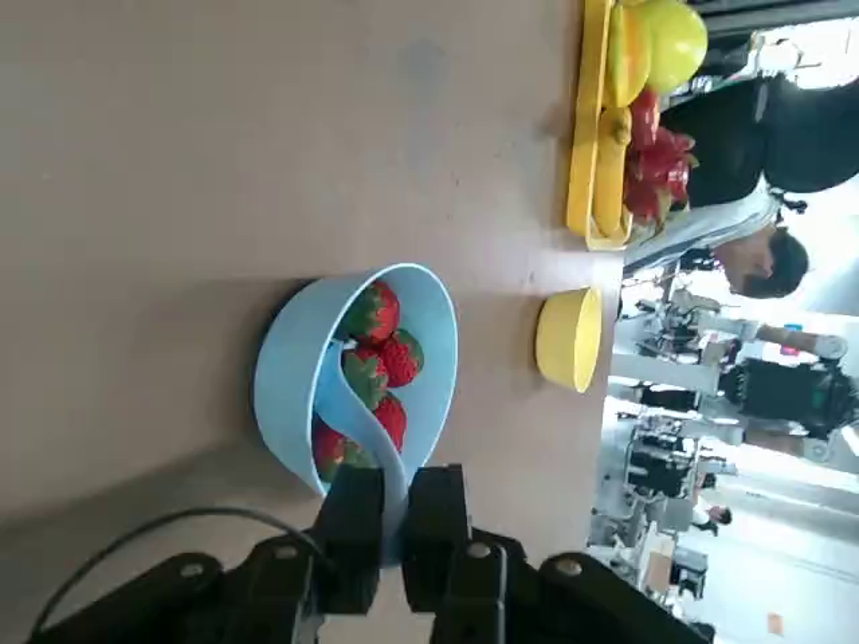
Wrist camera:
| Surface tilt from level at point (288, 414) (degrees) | 78 |
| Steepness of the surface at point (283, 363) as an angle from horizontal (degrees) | 77 |
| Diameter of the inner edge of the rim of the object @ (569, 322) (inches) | 4 |
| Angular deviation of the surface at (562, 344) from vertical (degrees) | 14 |
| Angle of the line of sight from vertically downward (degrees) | 60 |
